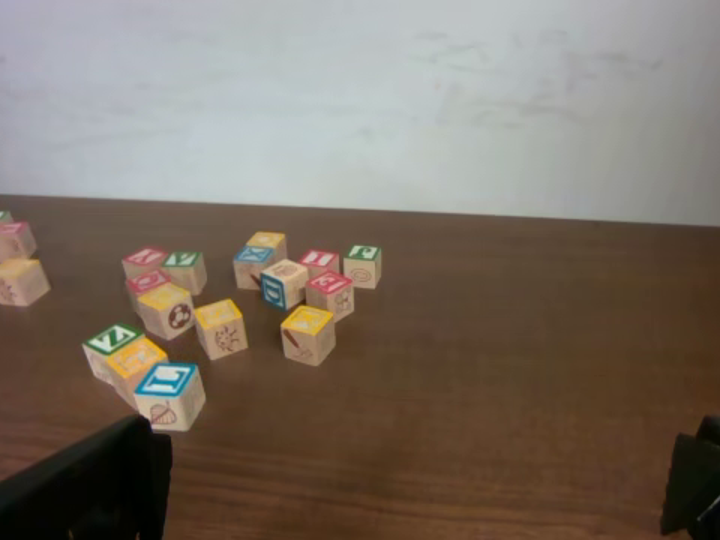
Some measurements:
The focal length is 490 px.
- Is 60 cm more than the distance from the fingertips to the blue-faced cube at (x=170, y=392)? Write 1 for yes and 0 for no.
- 1
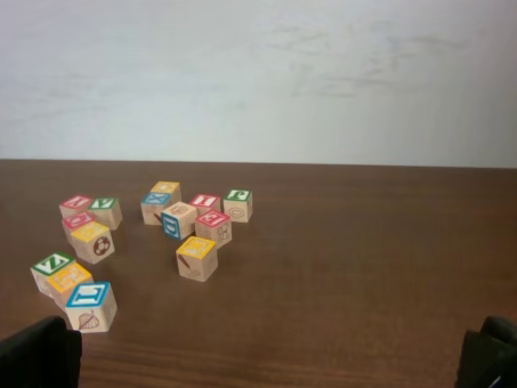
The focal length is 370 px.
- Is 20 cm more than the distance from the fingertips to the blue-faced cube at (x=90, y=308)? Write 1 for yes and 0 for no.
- 0
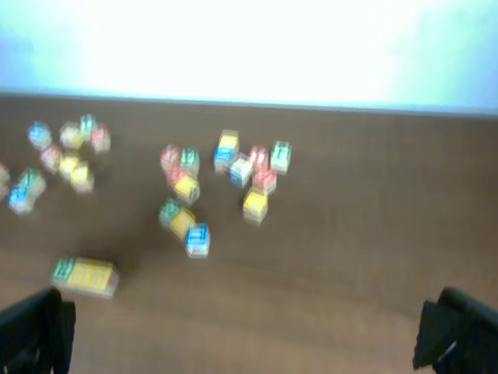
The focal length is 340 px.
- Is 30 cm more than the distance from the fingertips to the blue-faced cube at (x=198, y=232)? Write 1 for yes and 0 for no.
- 0
